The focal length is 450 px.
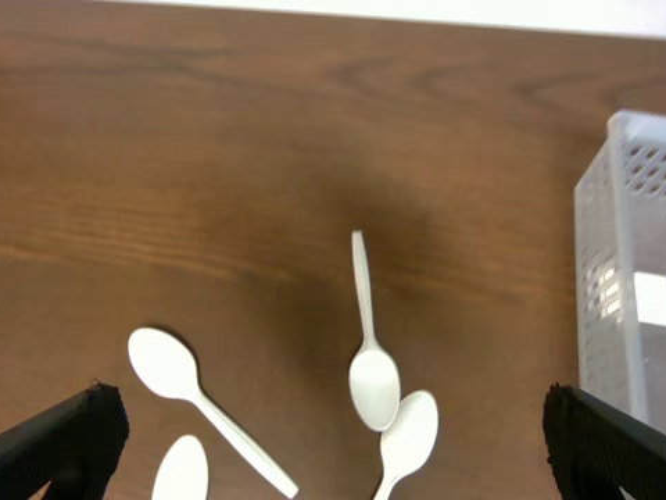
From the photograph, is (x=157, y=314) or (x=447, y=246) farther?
(x=447, y=246)

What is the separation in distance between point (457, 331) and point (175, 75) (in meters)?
0.398

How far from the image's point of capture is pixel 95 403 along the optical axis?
0.277 feet

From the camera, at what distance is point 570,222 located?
415 mm

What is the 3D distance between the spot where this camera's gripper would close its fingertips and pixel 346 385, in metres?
0.260

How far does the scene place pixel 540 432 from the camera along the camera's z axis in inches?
13.06

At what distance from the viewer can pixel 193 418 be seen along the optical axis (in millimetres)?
332

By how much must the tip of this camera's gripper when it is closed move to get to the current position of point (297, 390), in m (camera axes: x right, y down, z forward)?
(-0.025, 0.073, 0.248)

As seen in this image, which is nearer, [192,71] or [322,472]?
[322,472]

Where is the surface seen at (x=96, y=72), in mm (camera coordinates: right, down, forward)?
(-263, -196, 495)

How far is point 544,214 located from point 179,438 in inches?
14.33

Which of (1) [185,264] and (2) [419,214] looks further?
(2) [419,214]

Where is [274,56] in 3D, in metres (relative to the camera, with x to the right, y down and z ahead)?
(-0.067, -0.220, 0.510)

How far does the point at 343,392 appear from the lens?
0.343m

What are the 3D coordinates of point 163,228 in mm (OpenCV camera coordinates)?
(-153, -19, 405)

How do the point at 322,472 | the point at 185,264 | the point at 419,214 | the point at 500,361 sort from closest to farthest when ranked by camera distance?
the point at 322,472 < the point at 500,361 < the point at 185,264 < the point at 419,214

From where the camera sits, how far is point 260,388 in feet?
1.125

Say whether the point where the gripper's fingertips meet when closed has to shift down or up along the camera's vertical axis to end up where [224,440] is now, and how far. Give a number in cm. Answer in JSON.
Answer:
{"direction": "down", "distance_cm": 10.5}

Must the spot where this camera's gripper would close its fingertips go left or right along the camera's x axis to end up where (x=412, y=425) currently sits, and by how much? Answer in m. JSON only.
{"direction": "right", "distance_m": 0.060}

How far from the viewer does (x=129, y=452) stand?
32.1 cm

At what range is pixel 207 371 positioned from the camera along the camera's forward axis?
1.143 feet

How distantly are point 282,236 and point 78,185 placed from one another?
0.671 feet

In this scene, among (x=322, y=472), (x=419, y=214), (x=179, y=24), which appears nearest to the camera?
(x=322, y=472)

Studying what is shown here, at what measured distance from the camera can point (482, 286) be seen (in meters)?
0.384

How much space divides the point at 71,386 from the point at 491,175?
0.408 meters

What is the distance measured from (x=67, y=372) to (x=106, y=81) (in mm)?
318

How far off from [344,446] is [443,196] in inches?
9.34
